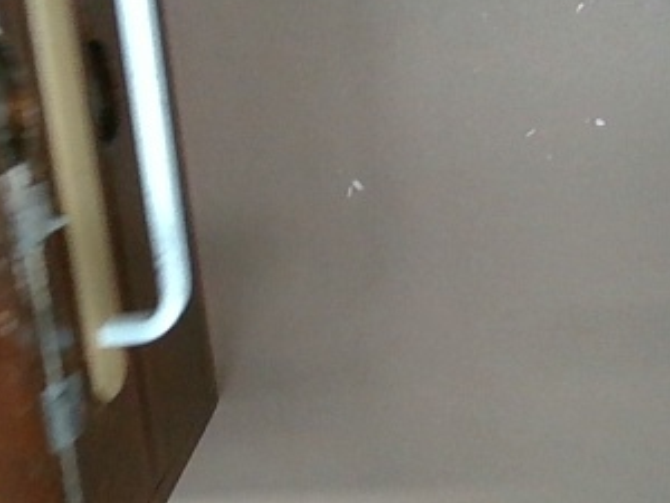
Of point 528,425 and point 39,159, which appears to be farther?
point 528,425

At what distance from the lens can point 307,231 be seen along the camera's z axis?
0.445 meters

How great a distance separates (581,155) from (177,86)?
0.203 m

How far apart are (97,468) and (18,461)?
0.039m

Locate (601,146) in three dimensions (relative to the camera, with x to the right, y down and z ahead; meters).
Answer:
(0.129, -0.051, 0.423)

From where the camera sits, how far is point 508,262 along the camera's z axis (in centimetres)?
44.1

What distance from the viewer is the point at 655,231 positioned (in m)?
0.431

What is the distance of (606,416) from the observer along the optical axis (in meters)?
0.456

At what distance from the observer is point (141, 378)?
1.119 feet

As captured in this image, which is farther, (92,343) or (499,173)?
(499,173)

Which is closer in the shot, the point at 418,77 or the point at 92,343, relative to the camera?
the point at 92,343

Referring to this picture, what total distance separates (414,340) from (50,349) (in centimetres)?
23.4

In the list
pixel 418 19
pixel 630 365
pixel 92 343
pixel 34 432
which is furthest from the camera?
pixel 630 365

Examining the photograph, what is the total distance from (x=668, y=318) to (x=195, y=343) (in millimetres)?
238

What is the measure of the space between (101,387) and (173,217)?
0.208 ft

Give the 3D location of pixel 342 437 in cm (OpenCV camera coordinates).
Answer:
(0.4, 10.0, 47.1)

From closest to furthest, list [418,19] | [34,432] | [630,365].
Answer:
1. [34,432]
2. [418,19]
3. [630,365]

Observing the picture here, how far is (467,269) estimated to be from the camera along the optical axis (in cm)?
44.3

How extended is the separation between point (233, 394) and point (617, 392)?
0.202 m

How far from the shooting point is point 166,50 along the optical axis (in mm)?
428

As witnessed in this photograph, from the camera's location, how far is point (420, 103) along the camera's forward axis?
0.425 m

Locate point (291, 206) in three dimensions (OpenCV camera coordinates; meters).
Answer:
(-0.023, -0.023, 0.443)

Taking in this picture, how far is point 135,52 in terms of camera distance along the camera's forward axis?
0.276 meters
